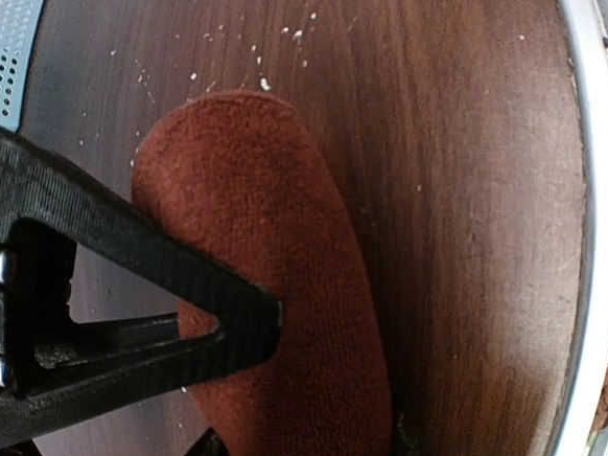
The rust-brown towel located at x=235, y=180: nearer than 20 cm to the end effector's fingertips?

yes

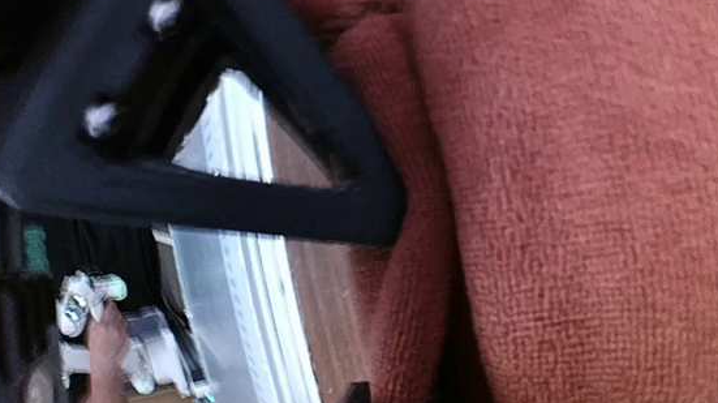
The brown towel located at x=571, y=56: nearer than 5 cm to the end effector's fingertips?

no

